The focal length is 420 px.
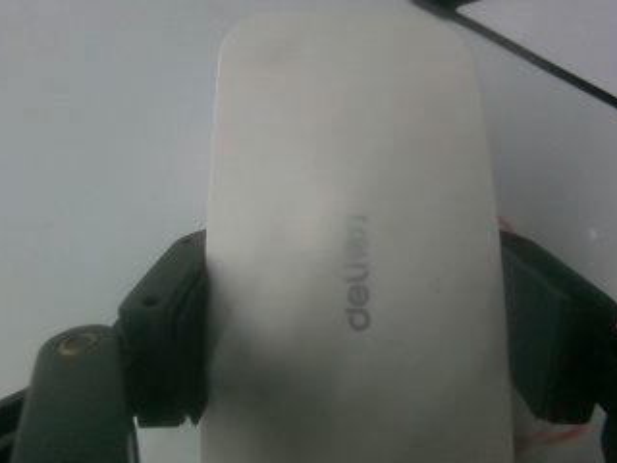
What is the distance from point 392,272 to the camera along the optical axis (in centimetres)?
8.3

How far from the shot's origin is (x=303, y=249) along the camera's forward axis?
83mm

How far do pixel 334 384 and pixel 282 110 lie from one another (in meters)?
0.057

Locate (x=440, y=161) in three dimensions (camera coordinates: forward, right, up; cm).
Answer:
(8.7, 2.8, 1.5)

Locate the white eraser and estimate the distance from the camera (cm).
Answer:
(353, 251), 8.3 cm

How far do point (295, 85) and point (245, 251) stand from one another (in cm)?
3.8

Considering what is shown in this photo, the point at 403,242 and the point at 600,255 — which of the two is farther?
the point at 600,255

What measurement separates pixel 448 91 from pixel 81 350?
86 millimetres

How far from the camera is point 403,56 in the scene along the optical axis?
9.3cm

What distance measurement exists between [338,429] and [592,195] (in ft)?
0.310

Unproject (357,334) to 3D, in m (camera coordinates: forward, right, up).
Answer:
(0.080, 0.009, -0.020)

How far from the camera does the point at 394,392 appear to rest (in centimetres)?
7.9

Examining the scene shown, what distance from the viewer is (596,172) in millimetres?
116

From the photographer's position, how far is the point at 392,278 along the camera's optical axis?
0.271ft

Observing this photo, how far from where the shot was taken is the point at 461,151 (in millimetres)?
88

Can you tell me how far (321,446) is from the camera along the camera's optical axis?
0.255 feet

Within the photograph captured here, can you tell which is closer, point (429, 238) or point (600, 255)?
point (429, 238)
